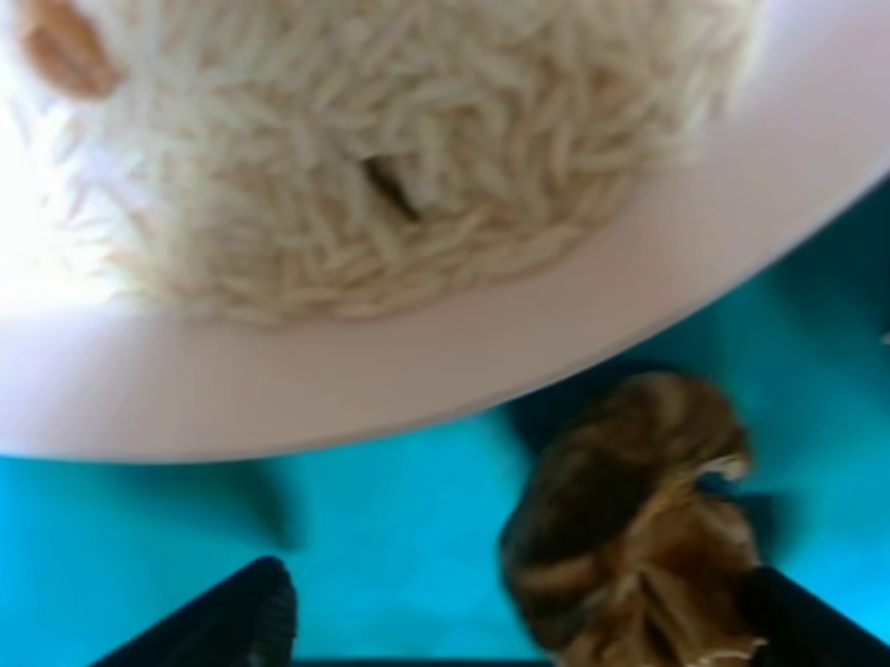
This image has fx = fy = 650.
gripper-frame offset to the rice: Left by 1.8 cm / up by 6.1 cm / forward by 0.1 cm.
lateral correction for the plate at (103, 383): Left.
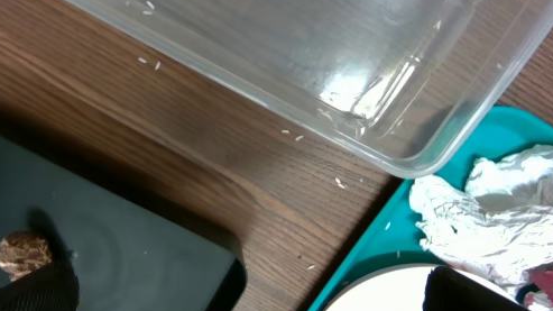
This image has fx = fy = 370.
lateral correction for the teal tray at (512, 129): Right.
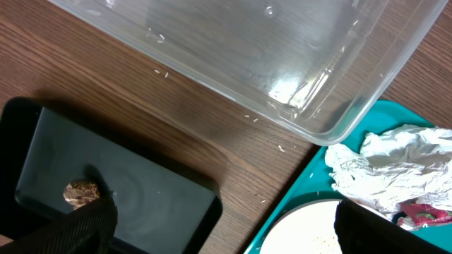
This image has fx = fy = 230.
lateral correction for the teal tray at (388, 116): Right.
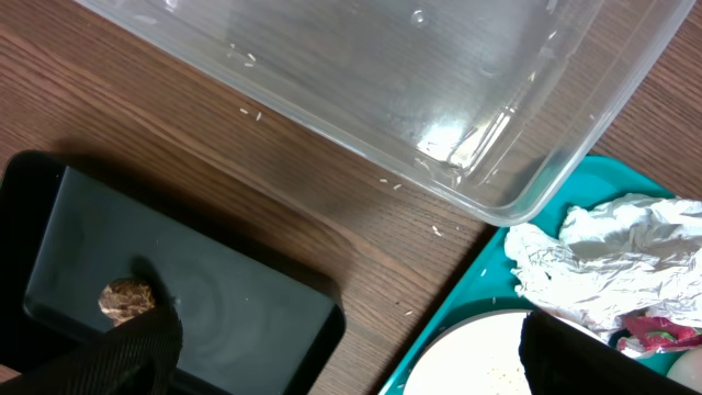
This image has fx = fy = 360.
lateral correction for the teal tray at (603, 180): Right.
